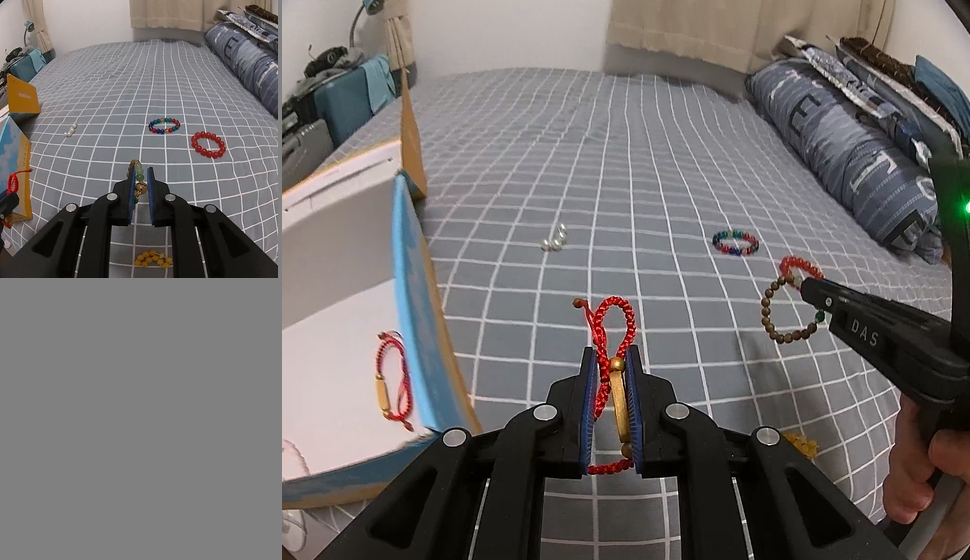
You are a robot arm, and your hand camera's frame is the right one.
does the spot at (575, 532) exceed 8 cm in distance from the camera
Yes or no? yes
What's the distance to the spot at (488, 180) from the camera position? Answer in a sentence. From the viewpoint of this photo, the spot at (488, 180) is 42.2 cm away.
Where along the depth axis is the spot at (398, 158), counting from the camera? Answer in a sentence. In this image, the depth of the spot at (398, 158) is roughly 34.0 cm.
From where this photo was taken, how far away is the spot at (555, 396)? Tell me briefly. The depth at the spot at (555, 396) is 8.4 cm.
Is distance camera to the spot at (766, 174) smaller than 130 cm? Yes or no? yes
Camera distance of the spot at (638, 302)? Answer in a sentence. From where the picture was taken, the spot at (638, 302) is about 29.2 cm away.
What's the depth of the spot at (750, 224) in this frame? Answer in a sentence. Seen from the camera, the spot at (750, 224) lies at a depth of 43.7 cm.
